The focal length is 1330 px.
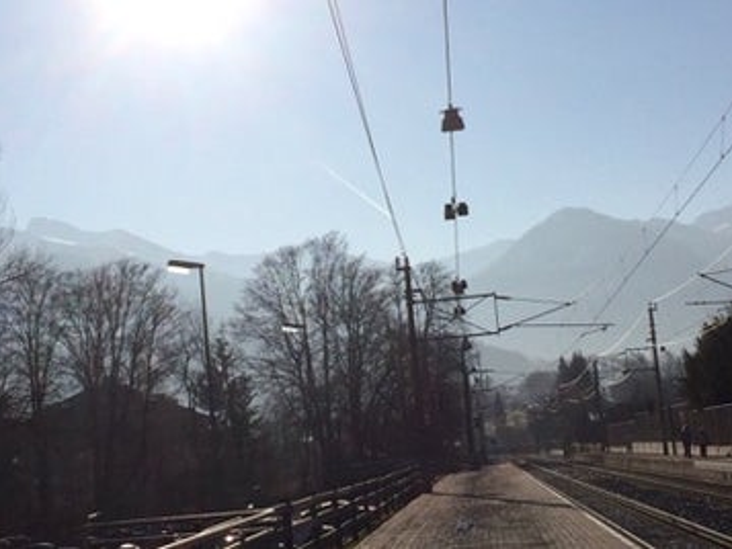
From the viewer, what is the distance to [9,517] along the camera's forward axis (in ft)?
178

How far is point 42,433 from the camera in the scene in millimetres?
62016

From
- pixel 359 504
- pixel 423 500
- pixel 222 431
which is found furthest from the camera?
pixel 222 431

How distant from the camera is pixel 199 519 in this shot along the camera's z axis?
29562mm

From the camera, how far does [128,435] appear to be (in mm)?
74336

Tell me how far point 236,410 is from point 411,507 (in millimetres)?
40500

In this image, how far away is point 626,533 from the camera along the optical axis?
22.6m

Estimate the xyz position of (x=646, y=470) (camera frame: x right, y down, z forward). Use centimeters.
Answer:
(1308, 913, 6242)

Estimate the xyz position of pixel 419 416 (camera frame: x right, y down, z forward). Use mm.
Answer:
(2400, 6448, 60211)

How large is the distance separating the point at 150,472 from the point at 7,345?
13378 millimetres

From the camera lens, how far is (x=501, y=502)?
115 feet

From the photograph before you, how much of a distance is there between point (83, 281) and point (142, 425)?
8791 millimetres

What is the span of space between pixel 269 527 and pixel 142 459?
5801cm

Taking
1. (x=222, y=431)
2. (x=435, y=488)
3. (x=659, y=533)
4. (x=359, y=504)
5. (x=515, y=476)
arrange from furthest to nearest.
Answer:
(x=222, y=431), (x=515, y=476), (x=435, y=488), (x=359, y=504), (x=659, y=533)

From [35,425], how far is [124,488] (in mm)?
11780

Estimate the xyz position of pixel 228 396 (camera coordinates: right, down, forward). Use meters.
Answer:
(-7.89, 7.00, 75.96)

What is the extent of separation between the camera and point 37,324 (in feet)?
226

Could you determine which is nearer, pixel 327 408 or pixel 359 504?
pixel 359 504

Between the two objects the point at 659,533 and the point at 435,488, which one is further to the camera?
the point at 435,488

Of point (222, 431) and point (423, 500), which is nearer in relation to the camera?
point (423, 500)

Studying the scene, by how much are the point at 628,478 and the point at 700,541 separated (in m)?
33.8

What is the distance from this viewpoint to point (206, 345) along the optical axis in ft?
152

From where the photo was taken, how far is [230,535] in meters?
16.4
